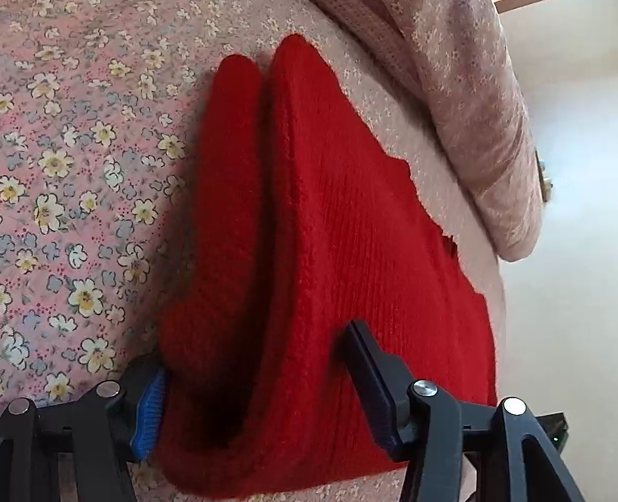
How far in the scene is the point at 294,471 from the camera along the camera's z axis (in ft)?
0.288

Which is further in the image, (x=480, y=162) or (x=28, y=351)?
(x=480, y=162)

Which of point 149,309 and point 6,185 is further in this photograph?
point 149,309

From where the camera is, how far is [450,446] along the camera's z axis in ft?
0.188

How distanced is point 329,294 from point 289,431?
0.049 metres

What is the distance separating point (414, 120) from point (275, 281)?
12.99 inches

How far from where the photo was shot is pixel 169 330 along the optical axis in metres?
0.084

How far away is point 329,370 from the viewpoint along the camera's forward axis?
10.2 cm

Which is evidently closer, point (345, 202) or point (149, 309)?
point (149, 309)

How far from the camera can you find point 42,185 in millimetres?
67

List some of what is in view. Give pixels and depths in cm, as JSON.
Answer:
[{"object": "folded red knit", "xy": [348, 258], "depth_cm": 12.6}]

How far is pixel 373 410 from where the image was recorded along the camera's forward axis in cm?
8.2

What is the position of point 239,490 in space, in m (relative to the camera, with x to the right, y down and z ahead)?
(-0.018, 0.070, 0.073)

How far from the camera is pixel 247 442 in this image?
75mm

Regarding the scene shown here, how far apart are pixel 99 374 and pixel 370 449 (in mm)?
101

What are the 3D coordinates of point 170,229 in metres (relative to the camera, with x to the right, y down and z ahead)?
(-0.046, -0.007, 0.102)

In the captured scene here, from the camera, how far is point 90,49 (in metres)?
0.081

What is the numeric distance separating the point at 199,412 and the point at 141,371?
2.2 centimetres
